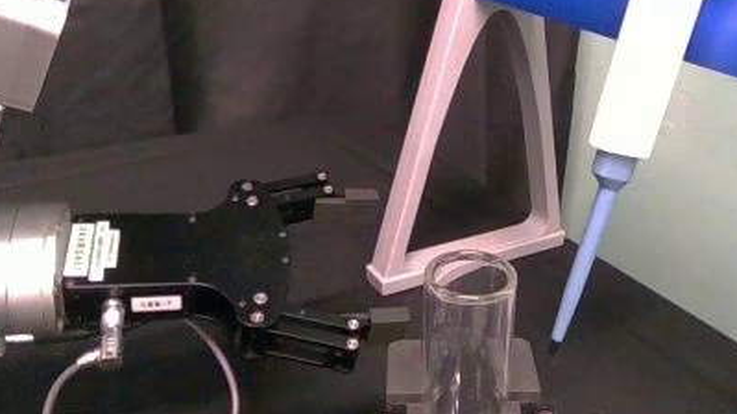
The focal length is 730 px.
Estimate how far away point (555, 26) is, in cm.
86.4
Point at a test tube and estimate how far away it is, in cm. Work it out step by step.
Pixel: (468, 309)
Opposite edges: (428, 380), (507, 381)
Size in pixels = √((507 − 428)² + (381 − 380)²) = 79 px
Real size ≈ 1.6 cm
Distance = focal length × real size / size in pixels = 730 × 1.6 / 79 = 14.8 cm
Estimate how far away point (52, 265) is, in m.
0.298
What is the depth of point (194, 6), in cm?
72.1
